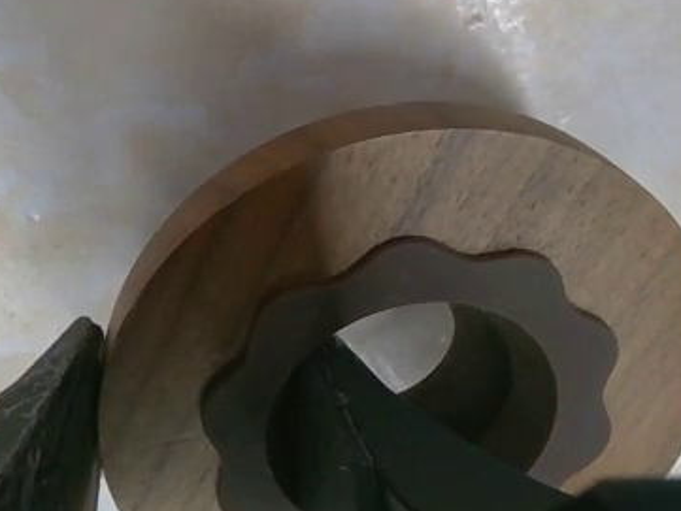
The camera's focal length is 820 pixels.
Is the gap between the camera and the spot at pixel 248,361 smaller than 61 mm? No
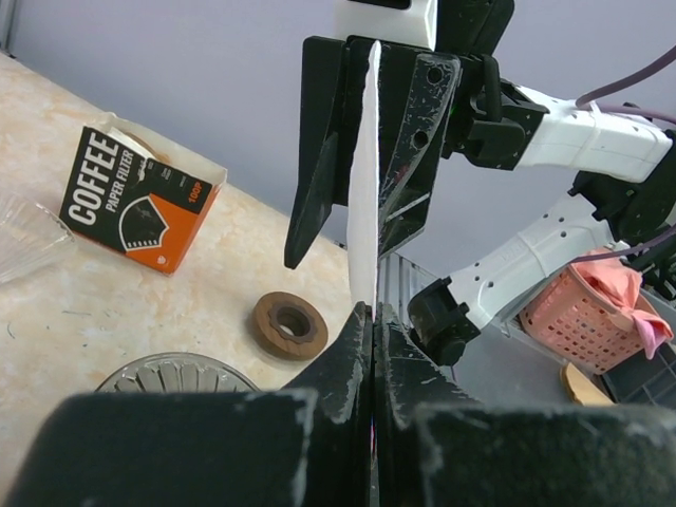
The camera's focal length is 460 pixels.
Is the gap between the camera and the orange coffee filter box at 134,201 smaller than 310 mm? No
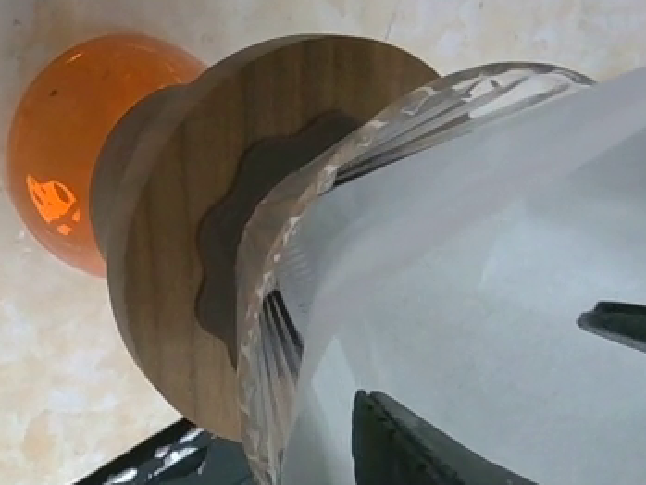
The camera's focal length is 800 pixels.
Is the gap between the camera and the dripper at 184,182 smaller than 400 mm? Yes
